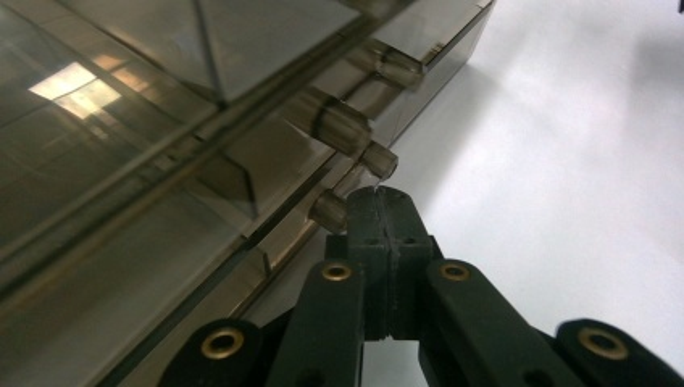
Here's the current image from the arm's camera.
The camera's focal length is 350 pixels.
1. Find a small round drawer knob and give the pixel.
(x=329, y=212)
